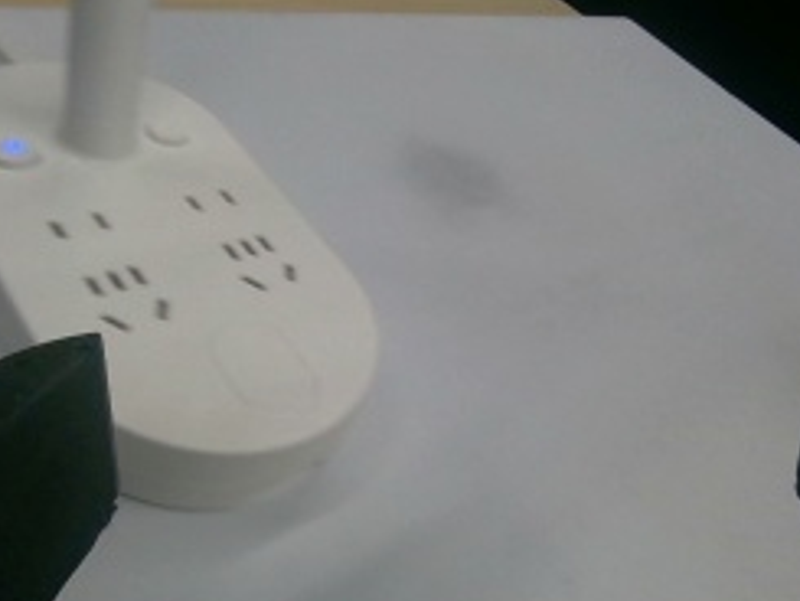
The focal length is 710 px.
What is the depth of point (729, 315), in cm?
36.5
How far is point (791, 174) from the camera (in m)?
0.527
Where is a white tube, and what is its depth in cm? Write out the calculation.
Location: (115, 11)
Endpoints: (71, 31), (145, 40)
Size in the image = √((145 − 71)² + (40 − 31)²) = 75 px
Physical size ≈ 2.1 cm
Distance = focal length × physical size ÷ size in the image = 710 × 2.1 ÷ 75 = 19.9 cm
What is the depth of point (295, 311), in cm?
21.4
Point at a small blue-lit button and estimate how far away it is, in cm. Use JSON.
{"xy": [8, 155], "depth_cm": 21.5}
